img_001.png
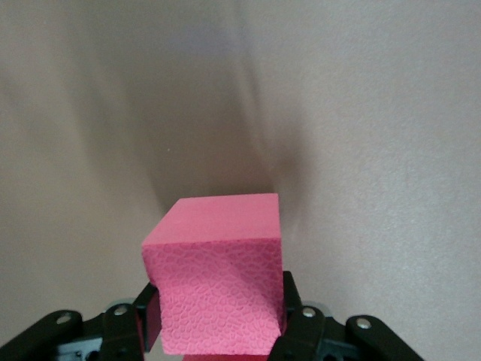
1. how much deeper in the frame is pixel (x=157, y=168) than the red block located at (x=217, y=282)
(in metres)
Roughly 0.067 m farther from the camera.
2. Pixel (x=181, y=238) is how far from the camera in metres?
It's 0.126 m away.
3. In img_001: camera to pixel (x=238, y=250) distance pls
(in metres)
About 0.121 m from the camera.
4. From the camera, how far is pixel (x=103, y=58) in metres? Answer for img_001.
The depth is 0.179 m.
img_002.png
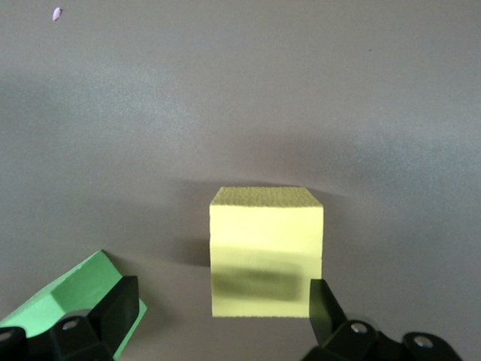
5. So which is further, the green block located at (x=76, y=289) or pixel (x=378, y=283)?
I think pixel (x=378, y=283).
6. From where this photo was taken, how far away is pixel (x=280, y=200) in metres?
I'd estimate 0.166 m.
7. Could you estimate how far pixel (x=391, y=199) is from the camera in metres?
Its depth is about 0.206 m.
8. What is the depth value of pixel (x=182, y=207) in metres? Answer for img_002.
I'd say 0.214 m.
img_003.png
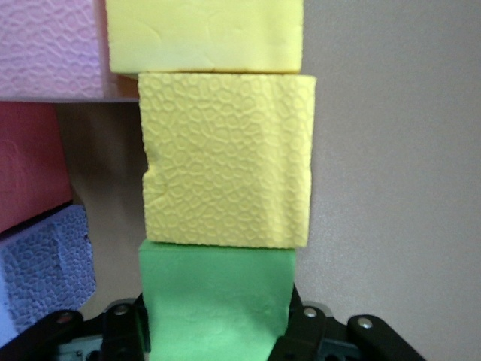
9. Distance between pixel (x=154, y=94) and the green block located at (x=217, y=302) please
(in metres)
approx 0.084 m
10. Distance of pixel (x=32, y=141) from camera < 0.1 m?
no
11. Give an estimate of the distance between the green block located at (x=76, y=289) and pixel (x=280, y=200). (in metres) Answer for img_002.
About 0.141 m.
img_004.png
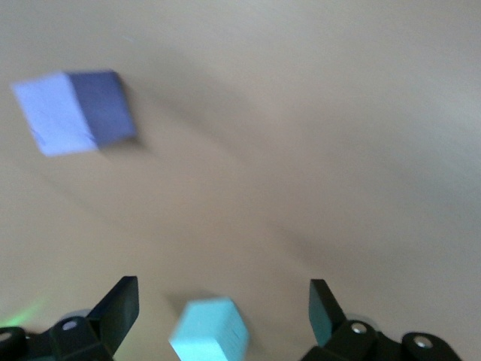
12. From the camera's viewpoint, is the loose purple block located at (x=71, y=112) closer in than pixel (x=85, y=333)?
no
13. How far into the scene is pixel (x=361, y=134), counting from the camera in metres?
Its depth is about 0.247 m.
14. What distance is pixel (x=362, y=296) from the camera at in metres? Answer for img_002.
That's 0.220 m.
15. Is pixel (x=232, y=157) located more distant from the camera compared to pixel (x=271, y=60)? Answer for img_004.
yes
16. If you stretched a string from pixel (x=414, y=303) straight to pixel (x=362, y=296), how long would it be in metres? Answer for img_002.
Approximately 0.040 m.
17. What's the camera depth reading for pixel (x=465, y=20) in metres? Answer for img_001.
Looks like 0.137 m.
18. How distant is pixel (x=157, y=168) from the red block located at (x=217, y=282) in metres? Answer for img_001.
roughly 0.097 m
